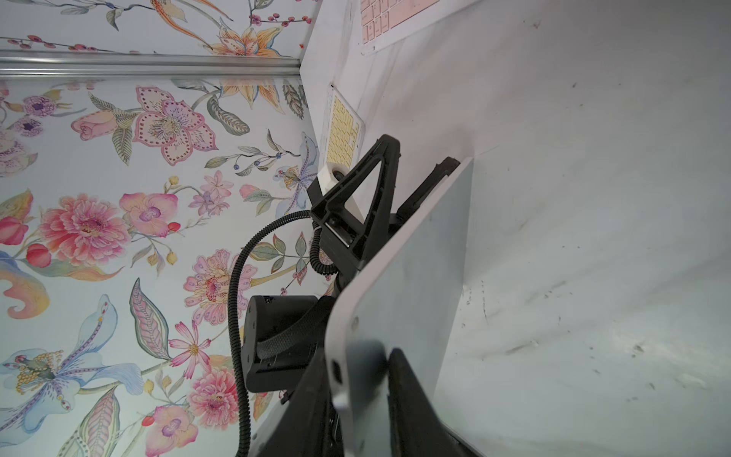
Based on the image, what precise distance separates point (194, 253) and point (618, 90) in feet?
2.21

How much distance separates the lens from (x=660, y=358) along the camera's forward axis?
0.17 meters

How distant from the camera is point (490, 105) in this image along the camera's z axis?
0.24 metres

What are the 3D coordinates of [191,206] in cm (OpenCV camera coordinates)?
(-36.8, -2.6, 56.6)

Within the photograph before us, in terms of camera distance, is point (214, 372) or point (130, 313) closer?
point (130, 313)

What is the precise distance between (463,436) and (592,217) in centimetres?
35.2

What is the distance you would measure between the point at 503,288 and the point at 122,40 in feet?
2.45

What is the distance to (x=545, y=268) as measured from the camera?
0.736ft

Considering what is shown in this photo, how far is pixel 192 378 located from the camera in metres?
0.54

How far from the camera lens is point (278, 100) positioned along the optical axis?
674 millimetres

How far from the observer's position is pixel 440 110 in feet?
0.94

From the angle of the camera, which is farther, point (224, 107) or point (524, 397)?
point (224, 107)

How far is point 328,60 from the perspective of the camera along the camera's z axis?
19.31 inches

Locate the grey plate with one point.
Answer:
(415, 277)

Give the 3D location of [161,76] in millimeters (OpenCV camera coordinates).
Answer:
(-431, -293, 562)

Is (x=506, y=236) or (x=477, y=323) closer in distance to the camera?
(x=506, y=236)

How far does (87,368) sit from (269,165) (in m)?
0.51

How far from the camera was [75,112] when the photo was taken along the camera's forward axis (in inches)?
19.41
